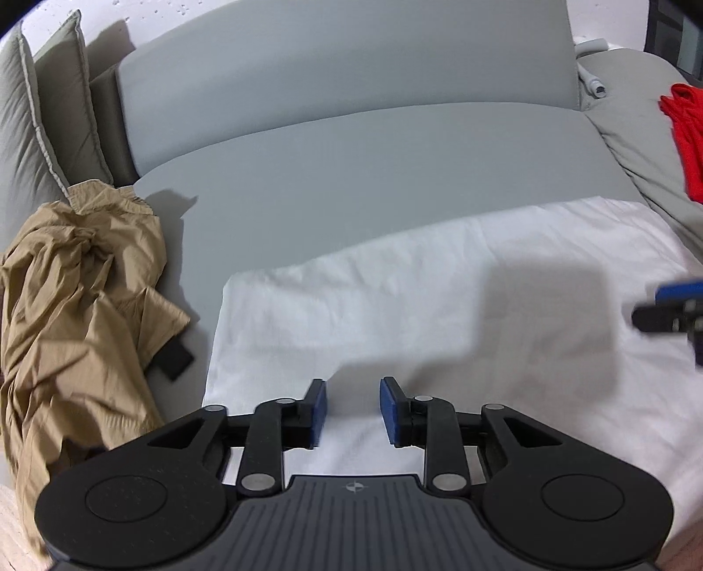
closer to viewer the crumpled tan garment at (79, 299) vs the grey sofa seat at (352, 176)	the crumpled tan garment
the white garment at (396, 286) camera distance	22.3 cm
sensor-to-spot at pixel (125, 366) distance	17.2 cm
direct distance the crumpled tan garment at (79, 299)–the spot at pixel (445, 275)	29.9 cm
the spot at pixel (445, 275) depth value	22.2 cm
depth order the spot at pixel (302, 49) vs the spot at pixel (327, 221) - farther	the spot at pixel (302, 49)
